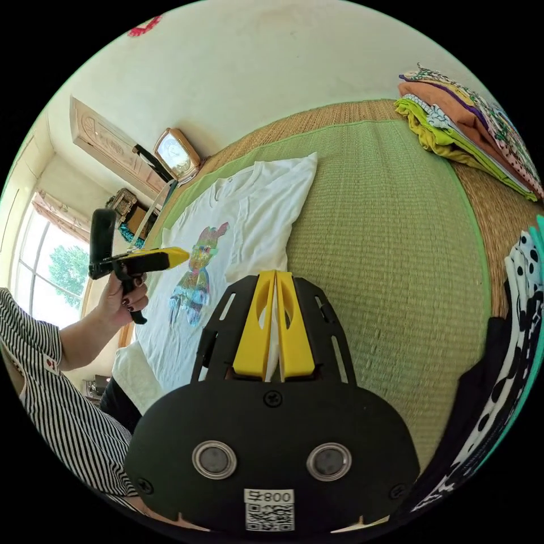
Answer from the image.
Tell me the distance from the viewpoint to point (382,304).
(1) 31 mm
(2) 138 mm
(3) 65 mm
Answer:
(2) 138 mm
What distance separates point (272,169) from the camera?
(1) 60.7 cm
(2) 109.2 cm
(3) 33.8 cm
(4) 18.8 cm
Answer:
(3) 33.8 cm
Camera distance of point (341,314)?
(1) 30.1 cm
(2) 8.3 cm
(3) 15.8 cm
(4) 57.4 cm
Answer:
(3) 15.8 cm
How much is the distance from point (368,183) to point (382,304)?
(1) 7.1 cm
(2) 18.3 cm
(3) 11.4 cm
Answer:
(2) 18.3 cm
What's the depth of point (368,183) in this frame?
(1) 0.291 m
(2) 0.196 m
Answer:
(2) 0.196 m
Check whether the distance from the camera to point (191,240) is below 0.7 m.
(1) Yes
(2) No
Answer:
(1) Yes
